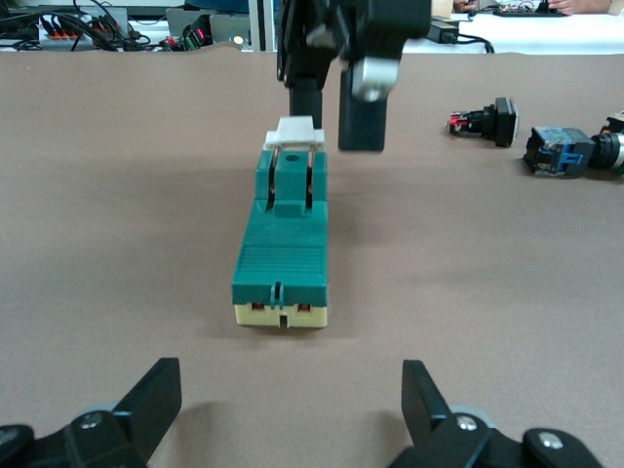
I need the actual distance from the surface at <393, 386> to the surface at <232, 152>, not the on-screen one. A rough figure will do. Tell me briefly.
Around 25 cm.
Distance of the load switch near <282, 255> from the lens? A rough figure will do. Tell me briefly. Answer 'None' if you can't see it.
Estimated at 18 cm.
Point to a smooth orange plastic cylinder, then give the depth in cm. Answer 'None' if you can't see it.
None
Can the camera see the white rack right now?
nope
